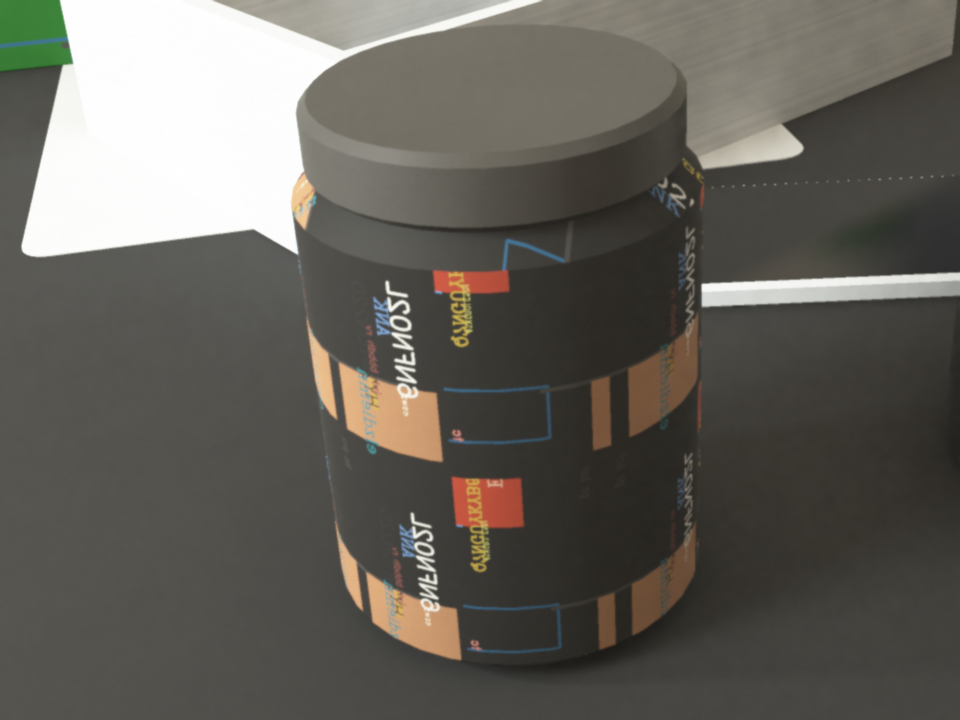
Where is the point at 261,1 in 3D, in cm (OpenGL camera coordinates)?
(-9.3, 15.2, -61.9)

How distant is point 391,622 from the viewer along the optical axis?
30.7cm

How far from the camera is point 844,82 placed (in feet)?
1.884

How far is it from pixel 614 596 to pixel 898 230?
20.9 centimetres

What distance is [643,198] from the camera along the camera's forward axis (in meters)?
0.265

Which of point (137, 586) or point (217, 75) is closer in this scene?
point (137, 586)

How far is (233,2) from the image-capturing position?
611 millimetres

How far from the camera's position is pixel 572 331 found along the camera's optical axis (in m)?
0.262

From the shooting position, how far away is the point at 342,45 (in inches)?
25.69

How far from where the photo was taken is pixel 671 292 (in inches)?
10.76

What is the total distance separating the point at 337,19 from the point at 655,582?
0.408 metres

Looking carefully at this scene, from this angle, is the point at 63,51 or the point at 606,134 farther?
the point at 63,51

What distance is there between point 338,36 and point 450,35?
0.357 m

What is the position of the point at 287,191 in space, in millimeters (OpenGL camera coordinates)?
(-63, 55, -476)

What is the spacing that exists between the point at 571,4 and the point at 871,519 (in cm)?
20.8

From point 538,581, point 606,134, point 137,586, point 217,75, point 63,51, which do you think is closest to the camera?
point 606,134

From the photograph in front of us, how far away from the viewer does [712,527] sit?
0.344 metres

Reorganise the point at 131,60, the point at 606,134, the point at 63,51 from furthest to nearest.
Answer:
the point at 63,51
the point at 131,60
the point at 606,134

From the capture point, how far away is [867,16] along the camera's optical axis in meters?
0.568

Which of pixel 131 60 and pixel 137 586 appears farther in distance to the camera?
pixel 131 60

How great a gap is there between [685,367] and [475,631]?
6.8cm

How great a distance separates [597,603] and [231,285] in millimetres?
217

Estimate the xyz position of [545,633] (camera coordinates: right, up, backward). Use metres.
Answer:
(0.013, -0.055, -0.295)
